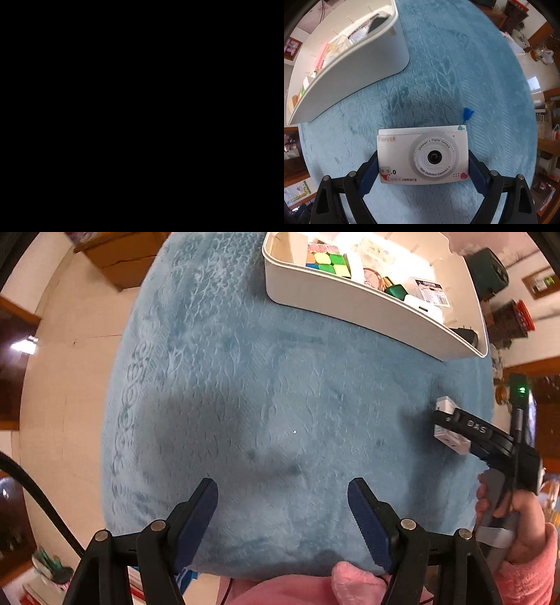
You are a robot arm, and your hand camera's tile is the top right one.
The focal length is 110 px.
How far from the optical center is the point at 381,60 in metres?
0.094

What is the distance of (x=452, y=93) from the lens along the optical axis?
129 millimetres

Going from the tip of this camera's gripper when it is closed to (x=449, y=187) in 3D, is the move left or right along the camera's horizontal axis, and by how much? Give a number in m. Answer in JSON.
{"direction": "right", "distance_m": 0.037}

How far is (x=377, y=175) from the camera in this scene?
0.300 feet

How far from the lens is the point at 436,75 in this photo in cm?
13.1

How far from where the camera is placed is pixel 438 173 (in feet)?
0.283

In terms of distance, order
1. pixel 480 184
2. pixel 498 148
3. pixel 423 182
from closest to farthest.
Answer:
1. pixel 480 184
2. pixel 423 182
3. pixel 498 148

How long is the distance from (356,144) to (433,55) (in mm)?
182

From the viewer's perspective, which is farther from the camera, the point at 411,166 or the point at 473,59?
the point at 473,59

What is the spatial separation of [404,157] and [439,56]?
0.137m

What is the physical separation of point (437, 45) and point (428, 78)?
0.059 m

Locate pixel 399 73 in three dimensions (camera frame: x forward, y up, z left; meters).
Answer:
(0.137, 0.069, 0.035)

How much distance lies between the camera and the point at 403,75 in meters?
0.136

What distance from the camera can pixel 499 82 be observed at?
0.391 ft

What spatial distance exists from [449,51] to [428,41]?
0.037 meters

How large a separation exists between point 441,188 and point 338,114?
21.6cm

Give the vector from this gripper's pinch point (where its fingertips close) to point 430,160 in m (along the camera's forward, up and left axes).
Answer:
(-0.039, 0.002, -0.005)

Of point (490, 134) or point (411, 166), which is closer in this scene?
point (411, 166)

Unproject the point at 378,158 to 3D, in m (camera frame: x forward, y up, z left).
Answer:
(0.094, -0.036, 0.045)

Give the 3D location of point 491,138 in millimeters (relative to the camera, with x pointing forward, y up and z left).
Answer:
(124, -22, -92)

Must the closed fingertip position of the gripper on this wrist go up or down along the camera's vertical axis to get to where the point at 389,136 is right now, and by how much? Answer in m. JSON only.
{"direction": "up", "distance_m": 0.022}

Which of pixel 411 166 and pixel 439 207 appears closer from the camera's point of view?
pixel 411 166

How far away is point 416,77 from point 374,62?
6.0cm

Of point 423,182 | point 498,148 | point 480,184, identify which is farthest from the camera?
point 498,148

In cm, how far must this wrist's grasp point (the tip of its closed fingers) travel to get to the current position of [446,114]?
5.2

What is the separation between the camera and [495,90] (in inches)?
4.76

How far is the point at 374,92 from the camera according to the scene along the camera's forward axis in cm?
14.1
